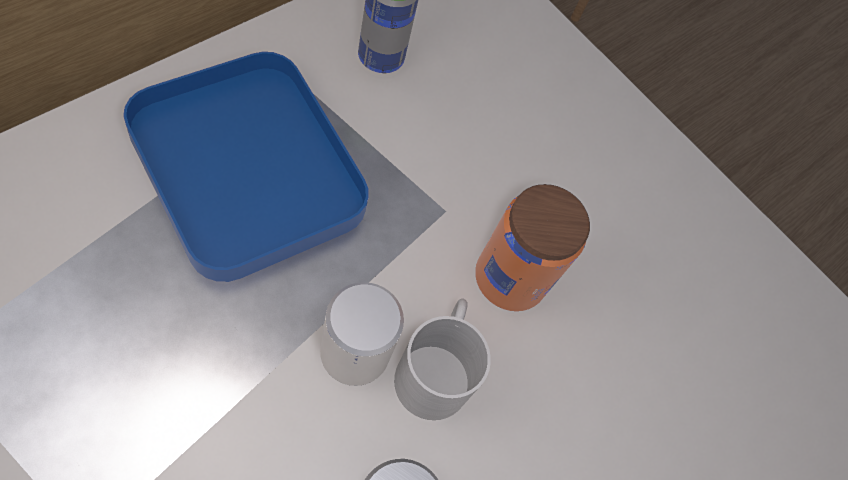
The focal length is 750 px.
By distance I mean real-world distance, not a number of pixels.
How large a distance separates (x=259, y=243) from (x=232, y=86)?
0.217 m

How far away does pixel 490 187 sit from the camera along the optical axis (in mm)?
924

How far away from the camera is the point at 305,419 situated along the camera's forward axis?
76.1 centimetres

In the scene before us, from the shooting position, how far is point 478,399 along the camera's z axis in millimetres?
802

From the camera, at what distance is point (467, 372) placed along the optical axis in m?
0.803

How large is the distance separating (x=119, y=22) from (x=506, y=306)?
0.814 meters

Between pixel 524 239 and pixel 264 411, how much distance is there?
0.313 m

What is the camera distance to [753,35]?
2.468m

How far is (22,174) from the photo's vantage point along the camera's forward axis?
0.825 meters

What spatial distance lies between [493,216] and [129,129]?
1.409ft

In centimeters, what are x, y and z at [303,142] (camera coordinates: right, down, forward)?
(-14.5, -11.7, 90.2)

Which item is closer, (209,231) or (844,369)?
(209,231)

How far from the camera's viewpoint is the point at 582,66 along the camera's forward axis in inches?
40.90

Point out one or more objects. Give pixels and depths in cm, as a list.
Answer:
- can (360, 333): 69.6 cm
- tray (245, 164): 87.5 cm

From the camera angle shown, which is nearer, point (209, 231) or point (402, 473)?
point (402, 473)

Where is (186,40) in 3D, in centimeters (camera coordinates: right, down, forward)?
(-42.8, -36.0, 135.0)

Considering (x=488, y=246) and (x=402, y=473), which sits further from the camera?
(x=488, y=246)

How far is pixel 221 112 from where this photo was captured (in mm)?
901
